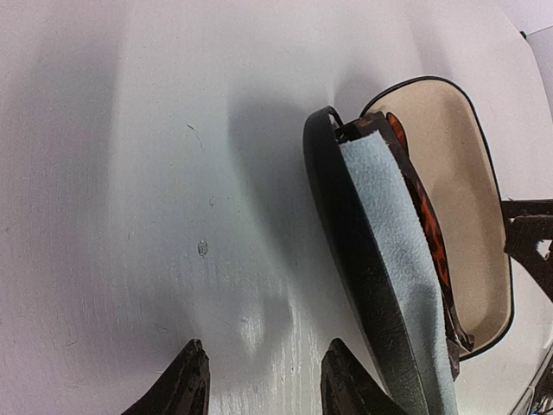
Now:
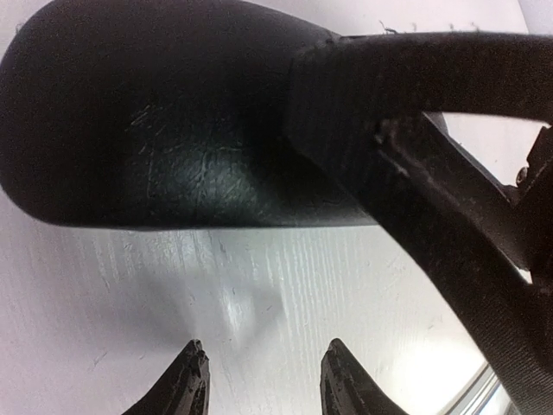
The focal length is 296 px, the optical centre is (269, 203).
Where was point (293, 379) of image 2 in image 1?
out of view
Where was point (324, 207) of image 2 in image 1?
moved
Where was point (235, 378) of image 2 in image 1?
out of view
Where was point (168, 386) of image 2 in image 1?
on the gripper
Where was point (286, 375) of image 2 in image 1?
out of view
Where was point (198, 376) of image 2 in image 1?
on the gripper
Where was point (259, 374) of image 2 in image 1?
out of view
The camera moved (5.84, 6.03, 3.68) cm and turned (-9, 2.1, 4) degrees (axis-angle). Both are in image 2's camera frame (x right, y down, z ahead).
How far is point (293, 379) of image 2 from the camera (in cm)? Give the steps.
In image 1: out of view, so can't triangulate
Estimated depth ≈ 12.1 cm
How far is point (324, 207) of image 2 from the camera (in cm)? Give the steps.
In image 1: it moved, so can't triangulate
Estimated depth ≈ 7.4 cm
